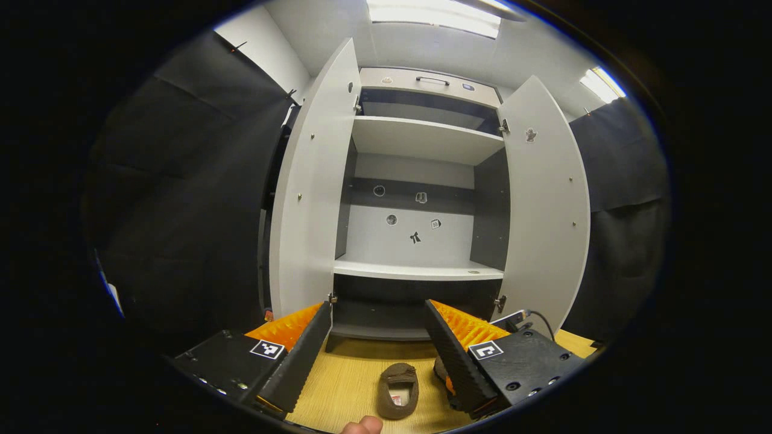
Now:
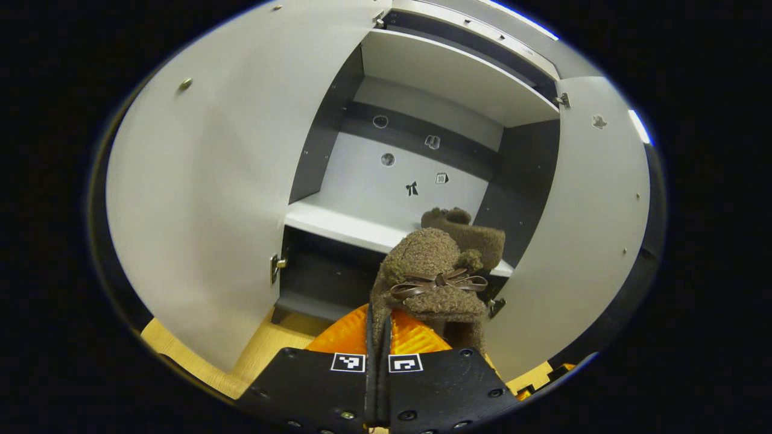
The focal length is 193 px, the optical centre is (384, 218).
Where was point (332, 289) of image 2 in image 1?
[372, 319]
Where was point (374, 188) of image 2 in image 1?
[387, 241]
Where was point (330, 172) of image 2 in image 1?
[352, 235]
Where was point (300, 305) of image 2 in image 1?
[351, 331]
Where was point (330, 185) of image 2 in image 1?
[353, 247]
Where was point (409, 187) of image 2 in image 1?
[412, 237]
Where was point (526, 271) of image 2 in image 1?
[512, 269]
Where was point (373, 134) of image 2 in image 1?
[375, 202]
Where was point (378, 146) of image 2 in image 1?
[382, 211]
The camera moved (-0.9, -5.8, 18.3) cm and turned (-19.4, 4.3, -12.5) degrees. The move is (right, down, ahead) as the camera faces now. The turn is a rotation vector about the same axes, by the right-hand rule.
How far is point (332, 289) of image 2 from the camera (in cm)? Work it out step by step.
In image 1: (372, 319)
Lens distortion: too large to triangulate
Estimated depth ≈ 45.4 cm
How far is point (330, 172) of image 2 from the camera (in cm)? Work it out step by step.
In image 1: (352, 235)
Lens distortion: too large to triangulate
Estimated depth ≈ 56.7 cm
